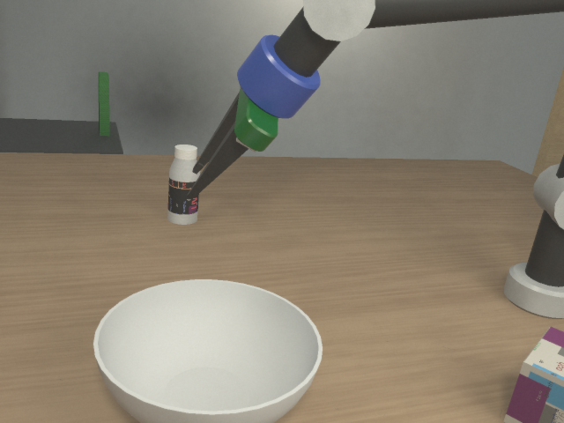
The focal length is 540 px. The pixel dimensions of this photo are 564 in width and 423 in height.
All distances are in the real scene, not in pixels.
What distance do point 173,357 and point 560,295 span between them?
0.435 m

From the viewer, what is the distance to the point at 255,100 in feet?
1.752

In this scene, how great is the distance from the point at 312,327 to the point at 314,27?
26.0 centimetres

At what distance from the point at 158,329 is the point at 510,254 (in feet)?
1.797

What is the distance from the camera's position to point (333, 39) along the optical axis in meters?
0.481

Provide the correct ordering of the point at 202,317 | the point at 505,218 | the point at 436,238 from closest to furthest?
the point at 202,317 < the point at 436,238 < the point at 505,218

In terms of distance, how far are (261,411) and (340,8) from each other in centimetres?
33.5

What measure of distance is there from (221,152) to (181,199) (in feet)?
0.616

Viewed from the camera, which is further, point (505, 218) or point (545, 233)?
point (505, 218)

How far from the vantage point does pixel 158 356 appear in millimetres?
464

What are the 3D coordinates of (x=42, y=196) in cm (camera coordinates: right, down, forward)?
(-35.1, -2.1, 79.4)

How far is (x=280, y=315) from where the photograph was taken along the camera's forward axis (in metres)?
0.481

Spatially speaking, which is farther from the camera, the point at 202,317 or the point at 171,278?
the point at 171,278

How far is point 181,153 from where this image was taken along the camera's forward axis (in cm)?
72.8

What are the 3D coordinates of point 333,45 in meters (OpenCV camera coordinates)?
(0.049, -0.156, 0.510)

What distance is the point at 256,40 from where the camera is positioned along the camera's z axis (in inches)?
111.77

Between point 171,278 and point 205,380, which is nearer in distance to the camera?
point 205,380

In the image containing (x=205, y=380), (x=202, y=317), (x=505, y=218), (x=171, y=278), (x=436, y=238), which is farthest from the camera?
(x=505, y=218)

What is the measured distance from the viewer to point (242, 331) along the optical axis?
1.615 feet

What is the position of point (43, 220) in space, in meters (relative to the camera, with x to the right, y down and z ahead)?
(-0.316, 0.012, 0.719)

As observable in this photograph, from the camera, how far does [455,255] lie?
76.8cm

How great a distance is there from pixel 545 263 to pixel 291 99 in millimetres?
352

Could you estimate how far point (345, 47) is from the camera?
2.841 meters
